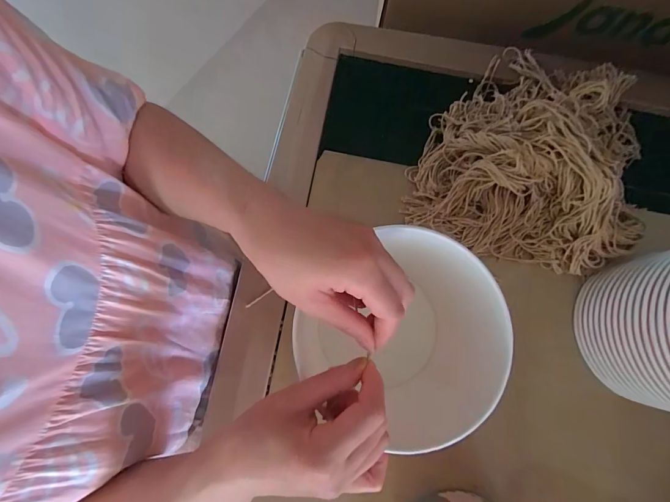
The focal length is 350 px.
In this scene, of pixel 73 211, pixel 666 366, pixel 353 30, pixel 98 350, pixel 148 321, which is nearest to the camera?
pixel 73 211

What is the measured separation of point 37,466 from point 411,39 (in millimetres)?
547

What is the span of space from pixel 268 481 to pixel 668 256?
412mm

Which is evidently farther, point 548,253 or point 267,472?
point 548,253

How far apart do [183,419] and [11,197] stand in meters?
0.257

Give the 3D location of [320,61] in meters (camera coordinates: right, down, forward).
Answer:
(-0.019, -0.244, 0.450)

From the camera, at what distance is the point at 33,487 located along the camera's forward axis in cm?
21.7

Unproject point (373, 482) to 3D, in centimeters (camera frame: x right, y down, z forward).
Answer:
(2.6, 15.9, 24.1)

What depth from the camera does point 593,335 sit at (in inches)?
15.43

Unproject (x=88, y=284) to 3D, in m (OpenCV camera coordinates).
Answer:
(-0.168, 0.023, 0.240)

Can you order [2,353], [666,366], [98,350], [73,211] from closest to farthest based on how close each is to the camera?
[2,353] → [73,211] → [98,350] → [666,366]

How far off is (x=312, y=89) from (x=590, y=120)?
1.072ft

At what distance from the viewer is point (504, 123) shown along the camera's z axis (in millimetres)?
361

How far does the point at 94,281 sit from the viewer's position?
0.243 m

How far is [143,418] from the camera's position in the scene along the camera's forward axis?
298 mm

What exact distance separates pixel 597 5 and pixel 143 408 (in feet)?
2.405

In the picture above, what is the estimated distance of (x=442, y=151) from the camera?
397mm

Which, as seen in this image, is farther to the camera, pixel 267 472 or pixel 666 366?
pixel 666 366

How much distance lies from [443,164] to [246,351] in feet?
1.006

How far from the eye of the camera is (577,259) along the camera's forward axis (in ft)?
1.250

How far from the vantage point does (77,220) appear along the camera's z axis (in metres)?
0.230

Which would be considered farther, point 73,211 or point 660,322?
point 660,322

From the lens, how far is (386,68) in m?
0.458
